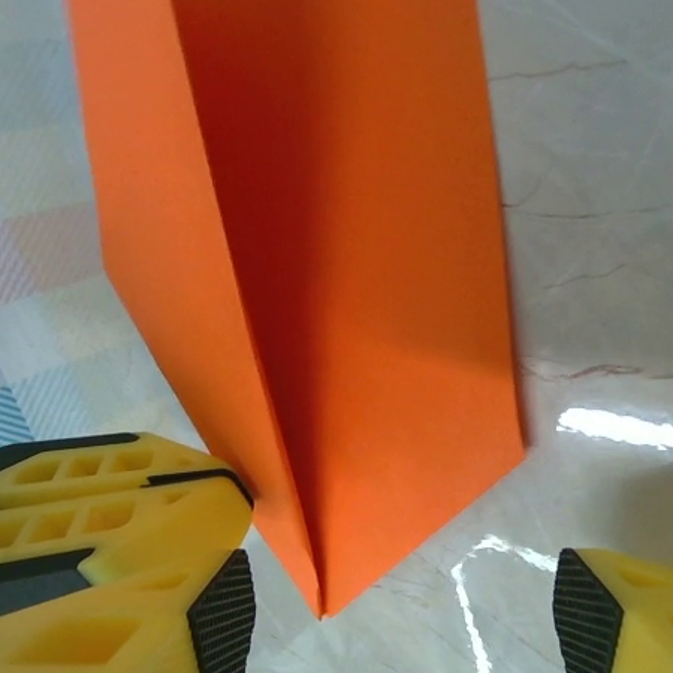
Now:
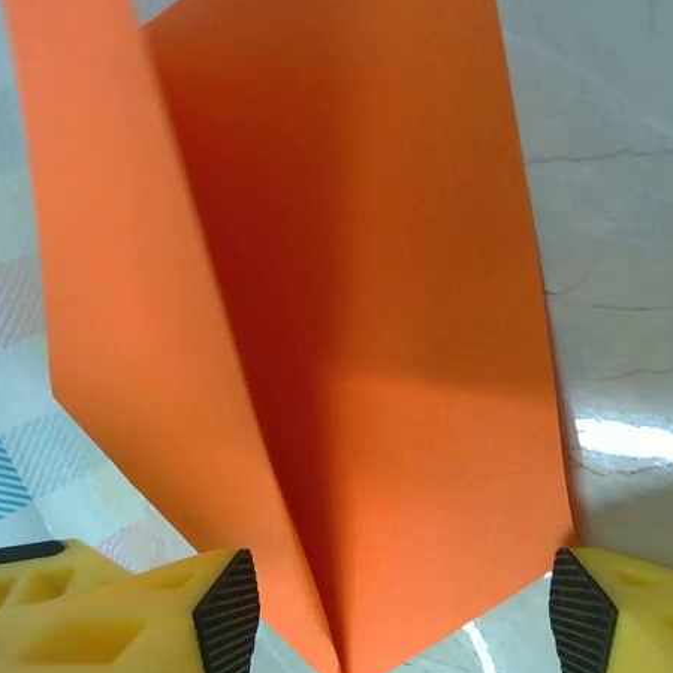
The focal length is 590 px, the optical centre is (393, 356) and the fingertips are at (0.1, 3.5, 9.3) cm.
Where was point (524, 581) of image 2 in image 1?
[480, 489]
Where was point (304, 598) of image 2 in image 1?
[291, 518]
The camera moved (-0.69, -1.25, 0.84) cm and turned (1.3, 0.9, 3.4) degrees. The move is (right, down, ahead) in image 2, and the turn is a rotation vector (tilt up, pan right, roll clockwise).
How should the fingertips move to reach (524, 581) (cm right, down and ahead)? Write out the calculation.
Match in image 1: (480, 489)
Lens distortion: small
Corrected for the turn = (480, 489) rotated by (-1.3, -0.9, -3.4) degrees = (479, 498)
Shift in y = 498 − 581 = -83 px
Pixels from centre = 498 − 356 = 142 px
Depth = (focal length × move down − pixels from centre × move ahead) ÷ shift = (590 × (-1.25) − 142 × 0.84) ÷ (-83) = (-737.5 − 119.28) ÷ (-83) = -856.78 ÷ (-83) = 10.3 cm
Right of the camera = (x − centre x) × depth ÷ focal length = (524 − 393) × 10.3 ÷ 590 = 2.3 cm
Down from the camera = (y − centre y) × depth ÷ focal length = (581 − 356) × 10.3 ÷ 590 = 3.9 cm
Offset = (right, down, depth) − fingertips = (2.3, 3.9, 10.3) − (0.1, 3.5, 9.3) = (2.2, 0.4, 1.0) cm
Is that point where the fingertips would close? maybe
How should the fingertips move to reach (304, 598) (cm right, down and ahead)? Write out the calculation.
Match in image 1: (291, 518)
Lens distortion: small
Corrected for the turn = (291, 518) rotated by (-1.3, -0.9, -3.4) degrees = (291, 539)
Shift in y = 539 − 598 = -59 px
Pixels from centre = 539 − 356 = 183 px
Depth = (focal length × move down − pixels from centre × move ahead) ÷ shift = (590 × (-1.25) − 183 × 0.84) ÷ (-59) = (-737.5 − 153.72) ÷ (-59) = -891.22 ÷ (-59) = 15.1 cm
Right of the camera = (x − centre x) × depth ÷ focal length = (304 − 393) × 15.1 ÷ 590 = -2.3 cm
Down from the camera = (y − centre y) × depth ÷ focal length = (598 − 356) × 15.1 ÷ 590 = 6.2 cm
Offset = (right, down, depth) − fingertips = (-2.3, 6.2, 15.1) − (0.1, 3.5, 9.3) = (-2.4, 2.7, 5.8) cm
Is that point where the fingertips would close? no
